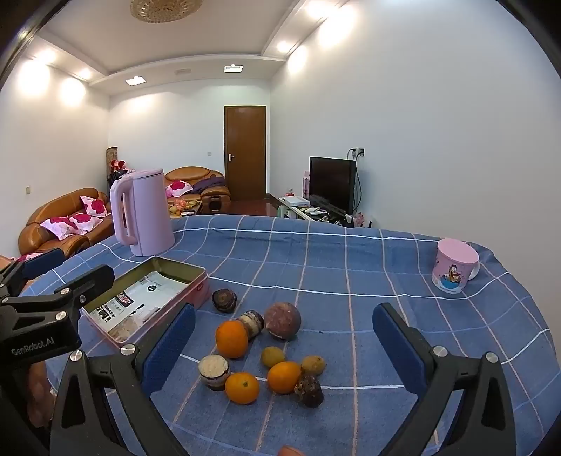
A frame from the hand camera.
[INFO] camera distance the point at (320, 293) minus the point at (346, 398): 186 mm
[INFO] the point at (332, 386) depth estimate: 197 mm
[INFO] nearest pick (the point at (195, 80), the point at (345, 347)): the point at (345, 347)
